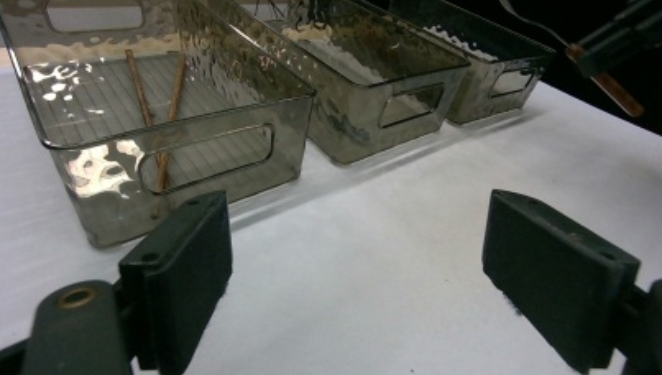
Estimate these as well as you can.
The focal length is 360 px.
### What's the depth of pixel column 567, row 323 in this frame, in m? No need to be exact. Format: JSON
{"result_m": 0.07}

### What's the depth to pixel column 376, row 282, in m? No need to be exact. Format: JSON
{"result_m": 0.23}

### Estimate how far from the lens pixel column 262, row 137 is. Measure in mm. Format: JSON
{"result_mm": 318}

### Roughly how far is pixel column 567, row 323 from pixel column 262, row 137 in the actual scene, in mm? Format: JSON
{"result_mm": 279}

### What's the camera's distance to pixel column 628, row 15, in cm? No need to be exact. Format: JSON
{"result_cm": 30}

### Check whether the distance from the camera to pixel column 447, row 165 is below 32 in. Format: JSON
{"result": true}

